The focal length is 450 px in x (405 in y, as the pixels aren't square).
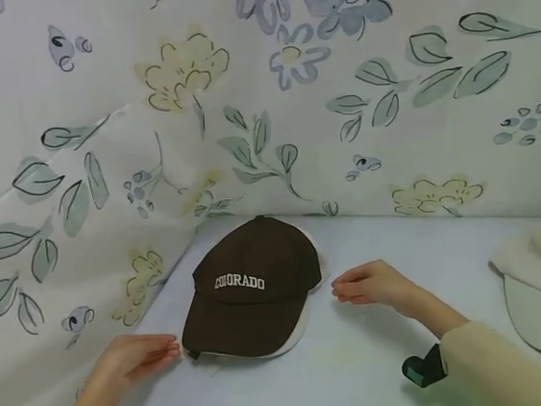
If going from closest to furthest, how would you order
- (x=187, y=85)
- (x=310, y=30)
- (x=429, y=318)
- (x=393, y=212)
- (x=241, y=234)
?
(x=429, y=318) < (x=310, y=30) < (x=187, y=85) < (x=241, y=234) < (x=393, y=212)

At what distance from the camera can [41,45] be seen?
1.500 feet

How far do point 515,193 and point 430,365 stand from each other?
1.134 ft

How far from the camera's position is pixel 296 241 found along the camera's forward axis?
63.1 centimetres

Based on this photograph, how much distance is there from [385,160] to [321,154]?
9.7cm

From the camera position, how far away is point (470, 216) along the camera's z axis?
71.3cm

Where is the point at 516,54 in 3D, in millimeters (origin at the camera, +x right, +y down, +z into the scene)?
(286, -192, 517)

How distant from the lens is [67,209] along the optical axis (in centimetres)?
49.1

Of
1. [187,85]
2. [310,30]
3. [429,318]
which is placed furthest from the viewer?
[187,85]

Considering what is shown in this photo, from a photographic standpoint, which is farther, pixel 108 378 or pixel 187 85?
pixel 187 85

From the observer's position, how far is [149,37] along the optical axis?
1.811 feet

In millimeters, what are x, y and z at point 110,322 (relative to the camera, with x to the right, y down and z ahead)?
(-216, 180, 611)

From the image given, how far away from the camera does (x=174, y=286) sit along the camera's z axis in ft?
2.397

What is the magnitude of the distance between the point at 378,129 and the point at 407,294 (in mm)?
260

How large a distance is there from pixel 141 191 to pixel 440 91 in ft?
1.395

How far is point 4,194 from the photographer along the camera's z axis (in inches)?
16.56

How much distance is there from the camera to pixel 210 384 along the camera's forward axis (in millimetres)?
562

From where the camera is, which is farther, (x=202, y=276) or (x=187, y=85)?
(x=202, y=276)

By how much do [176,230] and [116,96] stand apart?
277 millimetres

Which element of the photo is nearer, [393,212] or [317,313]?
[317,313]

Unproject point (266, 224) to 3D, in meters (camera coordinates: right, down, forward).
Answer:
(-0.006, 0.034, 0.656)

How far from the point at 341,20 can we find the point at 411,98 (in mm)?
140

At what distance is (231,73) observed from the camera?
0.614m
